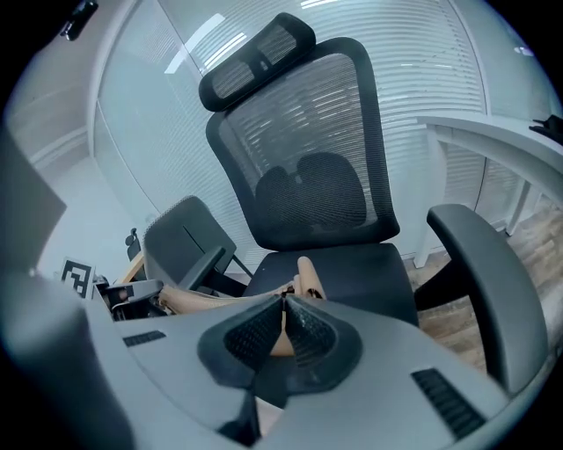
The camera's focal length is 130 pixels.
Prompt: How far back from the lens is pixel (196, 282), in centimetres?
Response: ~30.3 centimetres.

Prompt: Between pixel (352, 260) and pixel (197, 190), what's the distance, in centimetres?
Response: ~85.7 centimetres.

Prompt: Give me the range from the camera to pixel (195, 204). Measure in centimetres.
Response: ~50.5 centimetres.

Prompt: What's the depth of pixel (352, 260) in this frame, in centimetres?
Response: ~35.4 centimetres.

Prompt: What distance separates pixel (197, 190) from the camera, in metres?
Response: ~0.703 metres.

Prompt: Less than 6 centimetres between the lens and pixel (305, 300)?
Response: No.

